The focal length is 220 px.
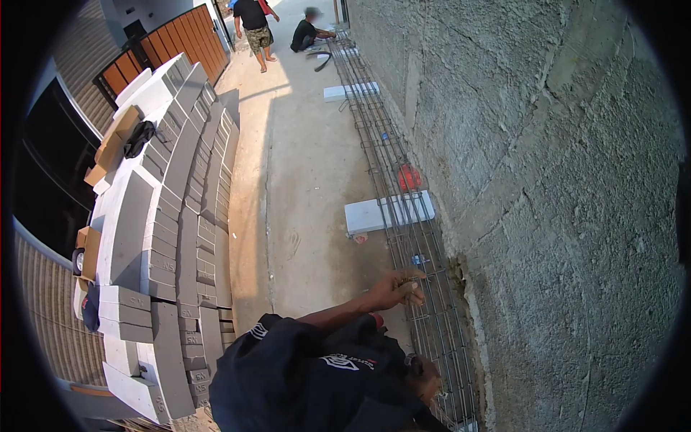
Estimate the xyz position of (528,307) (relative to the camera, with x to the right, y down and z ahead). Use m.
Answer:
(0.675, 0.362, 0.607)

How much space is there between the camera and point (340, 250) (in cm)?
149.9

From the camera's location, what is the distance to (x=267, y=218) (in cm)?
163.9

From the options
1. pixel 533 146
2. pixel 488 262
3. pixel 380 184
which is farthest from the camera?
pixel 380 184

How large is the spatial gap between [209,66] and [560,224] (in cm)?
405.1

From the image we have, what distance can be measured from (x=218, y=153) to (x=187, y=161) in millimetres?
562

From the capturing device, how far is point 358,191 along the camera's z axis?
165.4 centimetres

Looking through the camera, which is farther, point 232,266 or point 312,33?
point 312,33

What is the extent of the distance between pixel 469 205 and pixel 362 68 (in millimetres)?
2223

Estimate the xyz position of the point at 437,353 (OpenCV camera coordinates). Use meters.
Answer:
(0.481, 0.811, 1.036)

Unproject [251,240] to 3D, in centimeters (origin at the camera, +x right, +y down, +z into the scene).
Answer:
(-79.2, 20.7, 157.9)

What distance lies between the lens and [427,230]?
1.398 metres

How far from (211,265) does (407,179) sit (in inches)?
60.03

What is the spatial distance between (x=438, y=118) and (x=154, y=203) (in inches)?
64.38

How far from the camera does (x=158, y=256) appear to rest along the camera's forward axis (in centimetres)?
76.8

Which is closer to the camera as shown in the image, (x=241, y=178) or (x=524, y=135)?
(x=524, y=135)

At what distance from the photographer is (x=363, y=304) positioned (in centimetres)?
40.0

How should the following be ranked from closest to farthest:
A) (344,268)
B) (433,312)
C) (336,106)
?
(433,312) < (344,268) < (336,106)

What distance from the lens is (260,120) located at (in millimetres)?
2155

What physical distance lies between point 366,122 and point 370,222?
97.5 cm

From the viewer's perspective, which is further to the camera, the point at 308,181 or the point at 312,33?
the point at 312,33

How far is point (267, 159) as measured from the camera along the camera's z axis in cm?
193.3

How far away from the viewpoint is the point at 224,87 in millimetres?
2638
